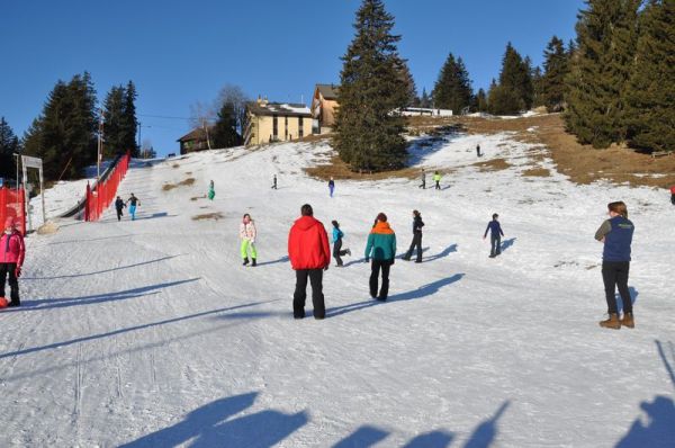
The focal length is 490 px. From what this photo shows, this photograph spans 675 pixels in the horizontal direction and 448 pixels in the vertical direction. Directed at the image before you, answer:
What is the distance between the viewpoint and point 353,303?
9.36 metres

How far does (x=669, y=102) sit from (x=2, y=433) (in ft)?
131

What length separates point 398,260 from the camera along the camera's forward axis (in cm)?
1694

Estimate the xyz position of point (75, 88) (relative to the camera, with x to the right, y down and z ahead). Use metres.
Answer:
(-33.15, -17.18, 61.75)

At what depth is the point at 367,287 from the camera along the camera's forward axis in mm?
11500

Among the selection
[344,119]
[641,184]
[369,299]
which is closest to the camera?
[369,299]

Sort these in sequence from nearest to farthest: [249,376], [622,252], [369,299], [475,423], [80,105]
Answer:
[475,423] < [249,376] < [622,252] < [369,299] < [80,105]

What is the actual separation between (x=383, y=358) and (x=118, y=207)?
24683 mm

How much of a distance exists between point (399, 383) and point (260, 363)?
1.60 m

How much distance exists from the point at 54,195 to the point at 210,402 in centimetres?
4314

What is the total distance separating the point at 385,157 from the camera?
4588cm

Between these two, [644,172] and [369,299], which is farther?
[644,172]

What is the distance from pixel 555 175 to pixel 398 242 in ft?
68.6

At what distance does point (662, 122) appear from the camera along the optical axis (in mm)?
33812

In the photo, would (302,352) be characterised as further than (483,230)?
No

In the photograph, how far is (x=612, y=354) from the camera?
5.79m

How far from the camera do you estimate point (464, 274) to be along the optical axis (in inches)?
570

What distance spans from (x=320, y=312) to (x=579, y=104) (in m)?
44.9

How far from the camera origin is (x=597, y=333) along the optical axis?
22.5ft

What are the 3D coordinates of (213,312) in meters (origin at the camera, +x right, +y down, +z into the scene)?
(-2.14, 1.52, 8.38)

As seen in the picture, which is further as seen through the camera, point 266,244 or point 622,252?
point 266,244

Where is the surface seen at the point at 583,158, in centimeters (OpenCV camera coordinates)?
(2042, -547, 4047)

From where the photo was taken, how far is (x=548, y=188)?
103ft
